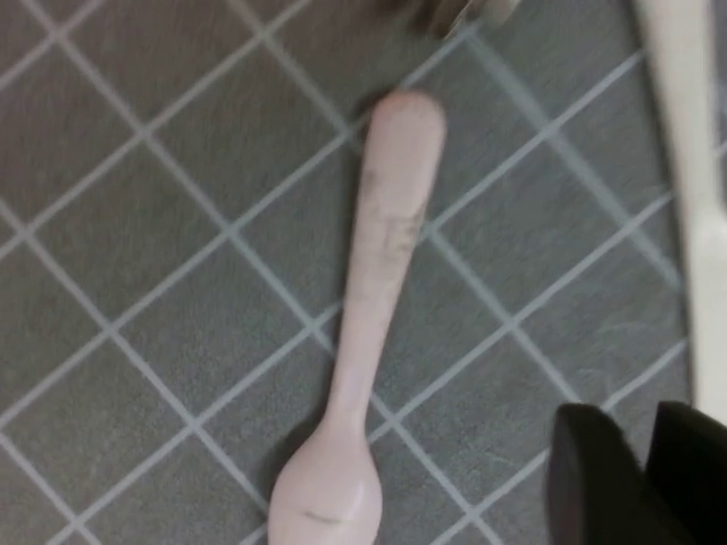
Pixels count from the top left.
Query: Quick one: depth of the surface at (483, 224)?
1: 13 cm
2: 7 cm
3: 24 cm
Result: 3: 24 cm
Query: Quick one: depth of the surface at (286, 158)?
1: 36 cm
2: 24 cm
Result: 2: 24 cm
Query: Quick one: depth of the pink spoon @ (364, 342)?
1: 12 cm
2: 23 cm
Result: 2: 23 cm
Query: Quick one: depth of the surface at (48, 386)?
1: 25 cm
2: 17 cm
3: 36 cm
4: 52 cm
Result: 1: 25 cm
